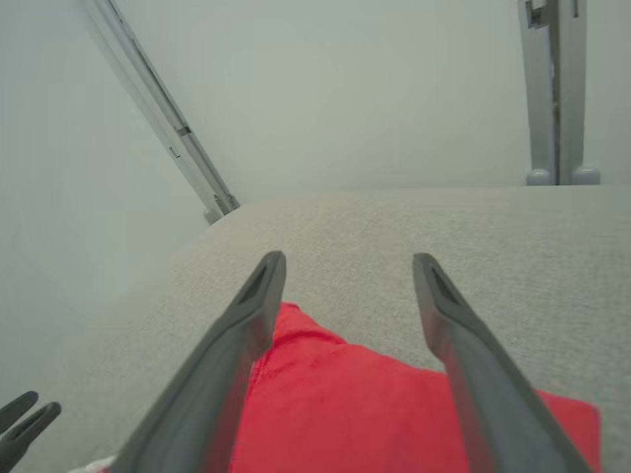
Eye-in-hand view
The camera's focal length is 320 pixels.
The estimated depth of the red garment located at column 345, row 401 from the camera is 18 centimetres.
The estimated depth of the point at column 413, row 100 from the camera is 60 centimetres.
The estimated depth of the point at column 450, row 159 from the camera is 63 centimetres.
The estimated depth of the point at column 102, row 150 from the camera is 86 centimetres.
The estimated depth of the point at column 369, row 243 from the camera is 33 centimetres.
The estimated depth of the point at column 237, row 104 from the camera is 90 centimetres.
